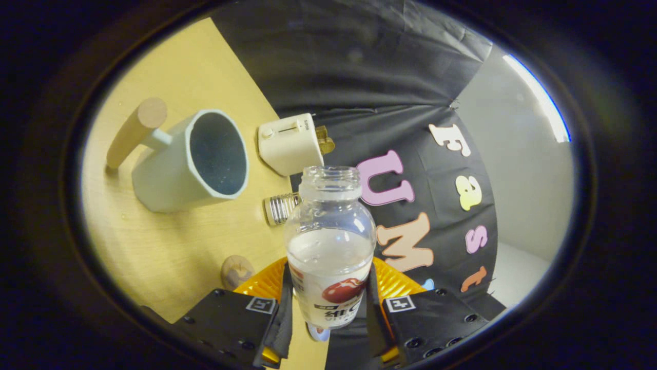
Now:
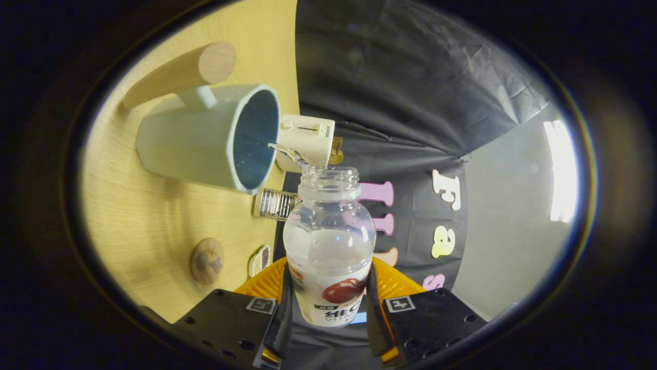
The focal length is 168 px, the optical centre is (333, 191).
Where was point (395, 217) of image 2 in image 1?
[411, 182]
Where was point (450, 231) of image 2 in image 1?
[471, 178]
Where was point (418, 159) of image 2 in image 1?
[410, 120]
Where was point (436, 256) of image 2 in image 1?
[467, 208]
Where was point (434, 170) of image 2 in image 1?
[430, 125]
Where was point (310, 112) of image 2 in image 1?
[289, 113]
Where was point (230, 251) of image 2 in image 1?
[258, 263]
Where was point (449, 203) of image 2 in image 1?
[458, 151]
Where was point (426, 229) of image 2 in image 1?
[446, 184]
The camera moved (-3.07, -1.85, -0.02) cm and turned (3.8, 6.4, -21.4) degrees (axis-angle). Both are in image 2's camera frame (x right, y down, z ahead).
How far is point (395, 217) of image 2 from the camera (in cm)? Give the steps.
In image 1: (411, 182)
Lens distortion: too large to triangulate
Depth by eye ≈ 92.3 cm
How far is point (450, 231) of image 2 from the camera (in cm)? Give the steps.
In image 1: (471, 178)
Lens distortion: too large to triangulate
Depth by eye ≈ 98.8 cm
